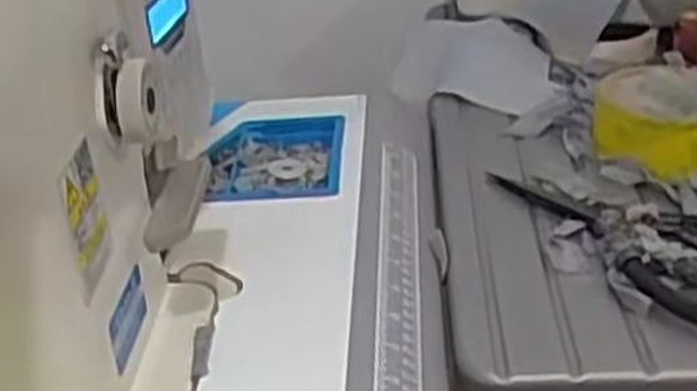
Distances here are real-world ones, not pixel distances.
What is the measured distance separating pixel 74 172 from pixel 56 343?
0.07m

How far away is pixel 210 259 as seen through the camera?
597 millimetres

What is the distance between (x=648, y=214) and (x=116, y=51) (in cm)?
32.3

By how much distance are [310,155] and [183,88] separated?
0.487ft

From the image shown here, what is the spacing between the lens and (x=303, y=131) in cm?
73.8

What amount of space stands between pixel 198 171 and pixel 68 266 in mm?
136

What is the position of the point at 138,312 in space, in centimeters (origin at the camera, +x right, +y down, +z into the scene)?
(-10.5, 5.9, 51.5)

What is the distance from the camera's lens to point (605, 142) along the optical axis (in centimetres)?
71.6

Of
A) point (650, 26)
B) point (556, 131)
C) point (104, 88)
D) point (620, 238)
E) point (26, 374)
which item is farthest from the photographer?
point (650, 26)

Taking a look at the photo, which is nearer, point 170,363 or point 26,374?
point 26,374

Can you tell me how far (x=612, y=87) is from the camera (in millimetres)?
728

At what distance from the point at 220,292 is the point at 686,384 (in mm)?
244

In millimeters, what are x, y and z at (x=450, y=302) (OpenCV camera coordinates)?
(58, 61, 603)

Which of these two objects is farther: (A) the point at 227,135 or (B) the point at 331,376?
(A) the point at 227,135

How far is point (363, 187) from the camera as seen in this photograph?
662mm

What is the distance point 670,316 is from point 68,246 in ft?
1.00

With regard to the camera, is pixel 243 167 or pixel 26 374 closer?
pixel 26 374

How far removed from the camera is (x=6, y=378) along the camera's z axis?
16.71 inches

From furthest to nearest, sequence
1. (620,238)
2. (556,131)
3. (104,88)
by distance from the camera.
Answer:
(556,131) → (620,238) → (104,88)

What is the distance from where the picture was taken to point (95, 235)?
45.6 cm

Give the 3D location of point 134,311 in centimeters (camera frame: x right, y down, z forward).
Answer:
(-10.6, 5.8, 51.0)

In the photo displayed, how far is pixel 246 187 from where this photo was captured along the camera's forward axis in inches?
26.49

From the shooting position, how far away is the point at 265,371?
0.52m
